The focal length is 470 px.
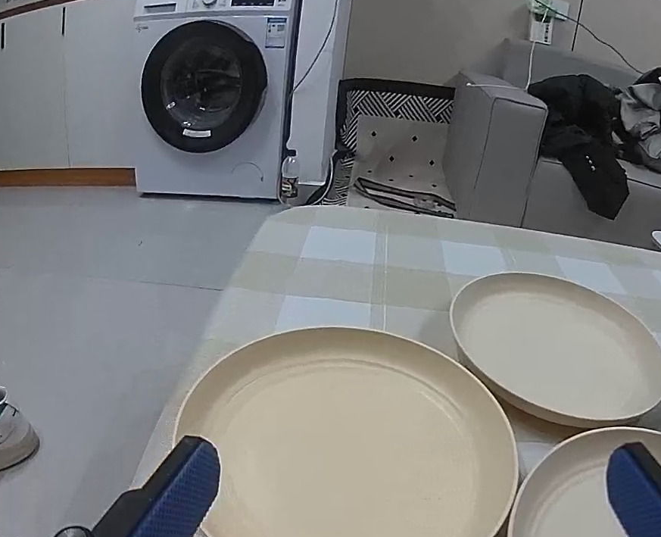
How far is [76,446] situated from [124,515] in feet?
3.830

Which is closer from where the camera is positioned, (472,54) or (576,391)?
(576,391)

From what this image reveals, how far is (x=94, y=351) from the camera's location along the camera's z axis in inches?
52.11

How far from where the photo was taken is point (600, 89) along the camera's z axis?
1.856m

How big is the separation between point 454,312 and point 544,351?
104mm

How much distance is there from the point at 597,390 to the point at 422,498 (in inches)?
8.83

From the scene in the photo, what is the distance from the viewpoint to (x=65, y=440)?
39.37 inches

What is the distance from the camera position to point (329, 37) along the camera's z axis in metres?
1.913

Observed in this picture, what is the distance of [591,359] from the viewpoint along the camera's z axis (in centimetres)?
42.5

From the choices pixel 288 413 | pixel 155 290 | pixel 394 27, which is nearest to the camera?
pixel 288 413

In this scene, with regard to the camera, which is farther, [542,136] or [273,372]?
[542,136]

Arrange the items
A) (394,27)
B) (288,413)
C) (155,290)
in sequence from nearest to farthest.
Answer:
(288,413), (155,290), (394,27)

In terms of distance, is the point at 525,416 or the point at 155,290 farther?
the point at 155,290

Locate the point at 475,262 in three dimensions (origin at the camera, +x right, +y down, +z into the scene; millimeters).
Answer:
(196, -10, 609)

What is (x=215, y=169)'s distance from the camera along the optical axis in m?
2.266

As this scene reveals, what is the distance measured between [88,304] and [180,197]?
39.20 inches

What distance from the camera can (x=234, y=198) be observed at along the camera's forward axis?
2369 millimetres

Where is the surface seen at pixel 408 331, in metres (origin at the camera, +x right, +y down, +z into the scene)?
(0.078, 0.063, 0.458)

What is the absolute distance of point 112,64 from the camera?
206.9 cm

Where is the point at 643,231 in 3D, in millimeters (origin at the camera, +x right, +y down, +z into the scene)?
(1511, -219, 1889)

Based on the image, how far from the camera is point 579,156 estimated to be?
5.843ft

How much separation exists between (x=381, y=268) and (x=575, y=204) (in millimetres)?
1711

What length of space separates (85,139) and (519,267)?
2436mm
